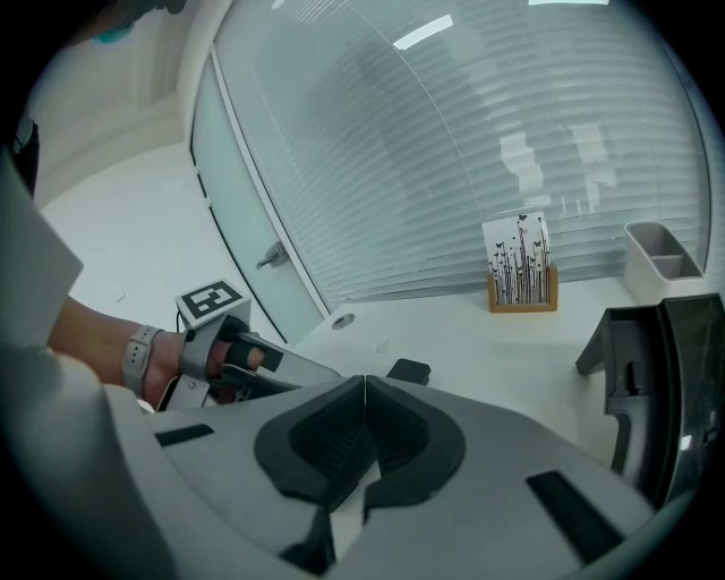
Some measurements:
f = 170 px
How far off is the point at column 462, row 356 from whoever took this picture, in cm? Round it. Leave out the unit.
19
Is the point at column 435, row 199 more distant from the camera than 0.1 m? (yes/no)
yes
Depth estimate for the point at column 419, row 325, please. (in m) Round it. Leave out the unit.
0.29
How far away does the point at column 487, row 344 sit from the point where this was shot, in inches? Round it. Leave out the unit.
7
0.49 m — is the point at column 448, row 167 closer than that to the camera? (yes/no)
yes
